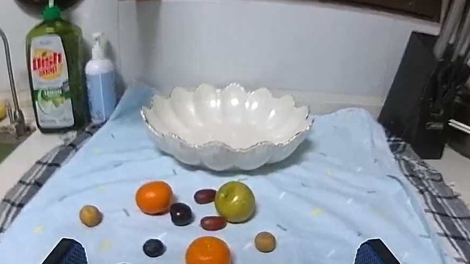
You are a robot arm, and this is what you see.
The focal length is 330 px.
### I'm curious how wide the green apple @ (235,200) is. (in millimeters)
49 millimetres

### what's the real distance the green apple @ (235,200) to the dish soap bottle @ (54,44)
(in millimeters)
428 millimetres

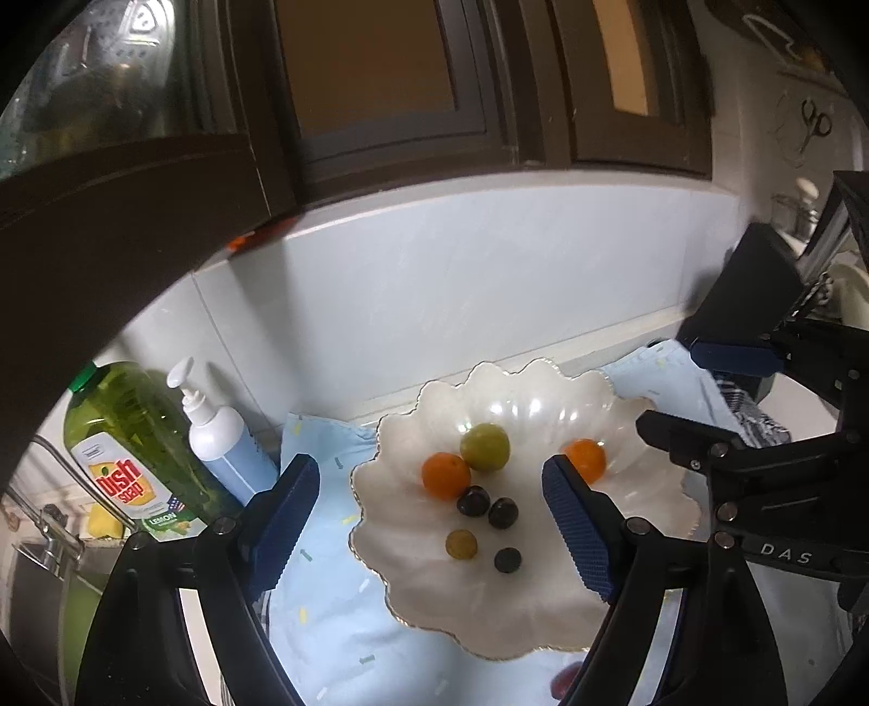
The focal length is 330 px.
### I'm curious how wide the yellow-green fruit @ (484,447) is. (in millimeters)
46 millimetres

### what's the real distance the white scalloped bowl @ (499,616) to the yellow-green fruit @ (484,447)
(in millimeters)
151 millimetres

